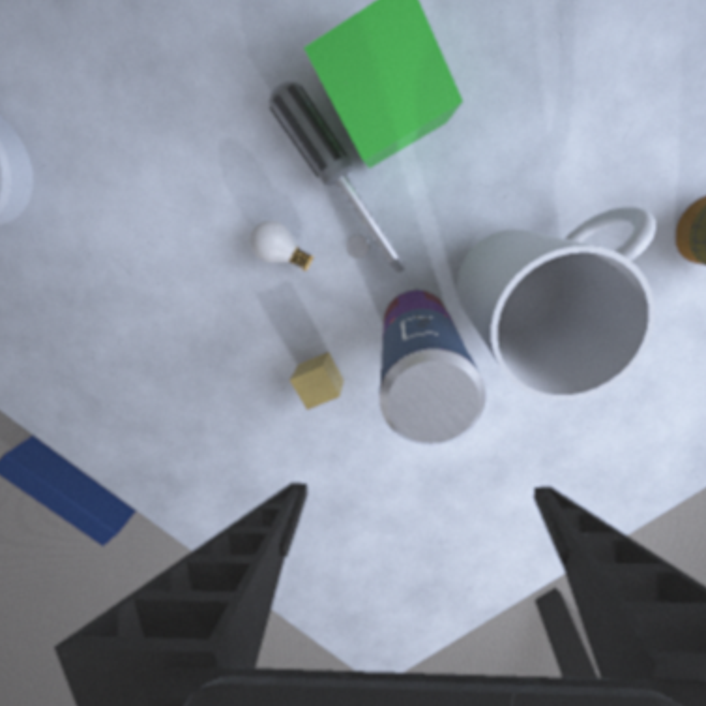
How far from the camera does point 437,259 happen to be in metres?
0.287

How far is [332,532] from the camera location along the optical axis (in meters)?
0.404

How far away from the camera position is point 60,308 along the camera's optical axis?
1.098ft

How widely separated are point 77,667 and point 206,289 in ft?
0.855

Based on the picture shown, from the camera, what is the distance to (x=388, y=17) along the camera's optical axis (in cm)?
18.0

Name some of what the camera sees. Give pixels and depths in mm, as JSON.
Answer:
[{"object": "coin", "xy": [356, 246], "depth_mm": 288}, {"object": "mug", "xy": [560, 306], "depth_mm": 279}, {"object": "screwdriver", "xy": [324, 156], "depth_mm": 245}, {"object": "block", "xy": [317, 381], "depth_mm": 306}, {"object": "bulb", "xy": [278, 246], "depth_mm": 269}, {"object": "can", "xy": [427, 373], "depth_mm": 180}]

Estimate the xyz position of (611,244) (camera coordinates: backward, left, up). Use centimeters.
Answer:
(-26.8, -20.2, 8.6)

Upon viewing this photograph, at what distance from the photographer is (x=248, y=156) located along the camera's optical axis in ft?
0.894

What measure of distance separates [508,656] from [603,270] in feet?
7.128

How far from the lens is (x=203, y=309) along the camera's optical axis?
0.323 m

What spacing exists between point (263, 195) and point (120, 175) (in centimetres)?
10.3

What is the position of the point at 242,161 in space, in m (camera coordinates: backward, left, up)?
(-0.275, 0.077, 0.142)

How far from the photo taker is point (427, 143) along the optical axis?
0.837ft

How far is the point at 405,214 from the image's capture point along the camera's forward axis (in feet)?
0.907

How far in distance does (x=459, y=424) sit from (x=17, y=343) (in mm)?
368
